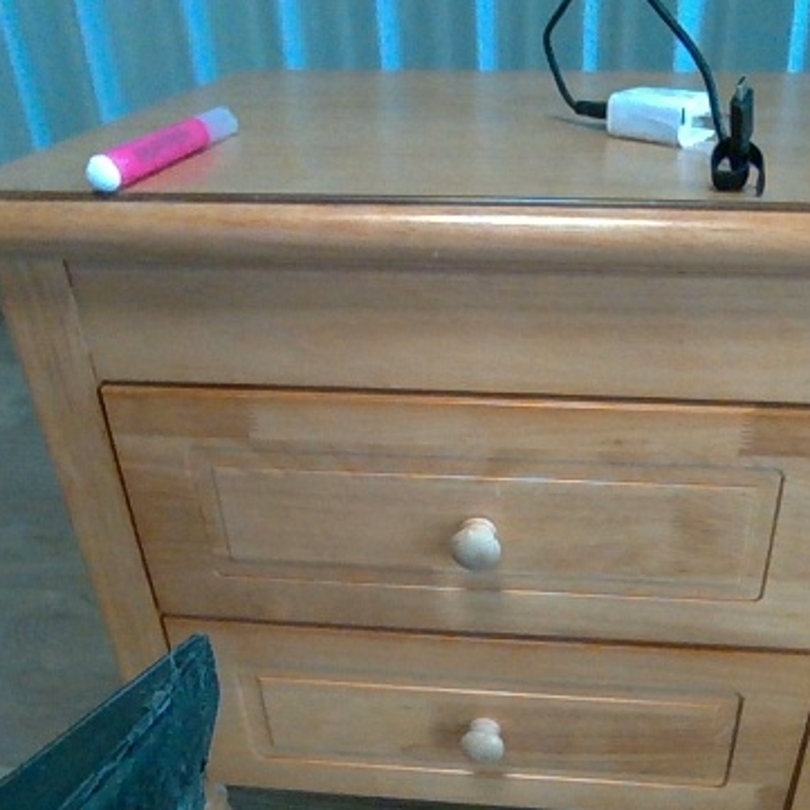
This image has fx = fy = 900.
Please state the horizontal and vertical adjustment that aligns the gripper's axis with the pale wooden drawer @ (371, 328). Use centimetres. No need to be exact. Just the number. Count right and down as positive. (-6, 8)
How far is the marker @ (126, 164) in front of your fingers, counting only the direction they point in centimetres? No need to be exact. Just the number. 32
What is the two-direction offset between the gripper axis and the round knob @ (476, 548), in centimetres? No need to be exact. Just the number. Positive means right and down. (-2, 19)
